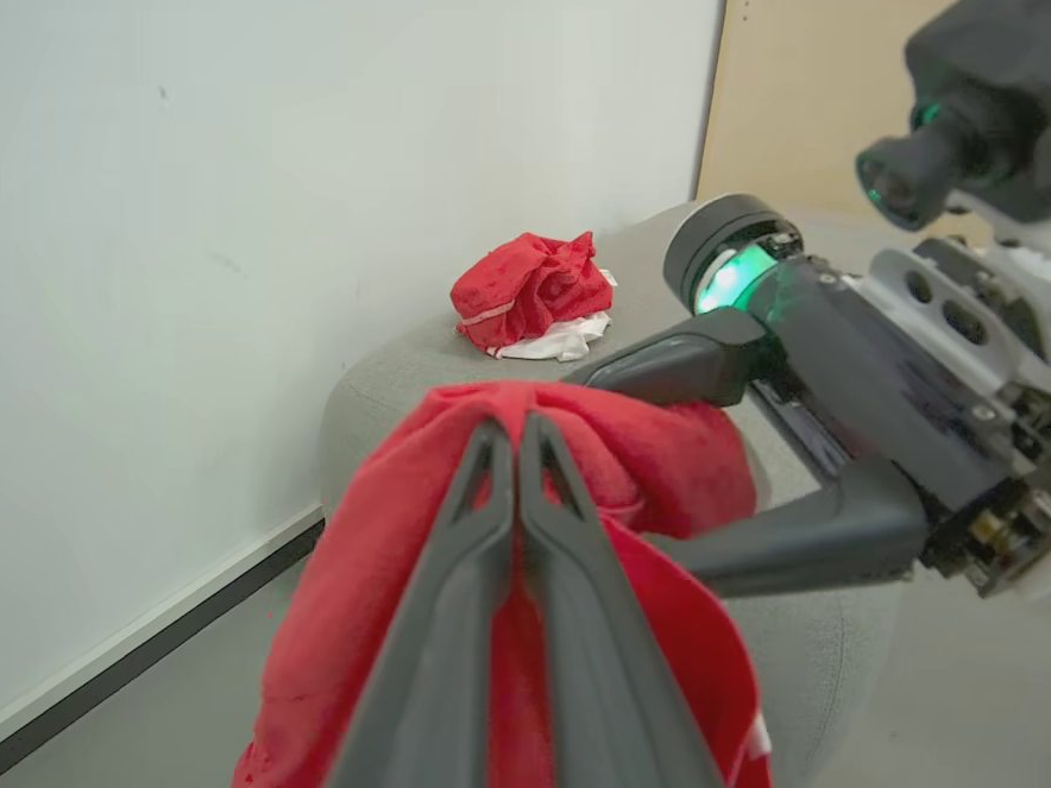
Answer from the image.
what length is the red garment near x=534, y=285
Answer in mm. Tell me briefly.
154 mm end to end.
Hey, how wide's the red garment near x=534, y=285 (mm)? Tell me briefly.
Just about 97 mm.
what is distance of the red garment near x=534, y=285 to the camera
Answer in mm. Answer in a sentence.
It's 563 mm away.
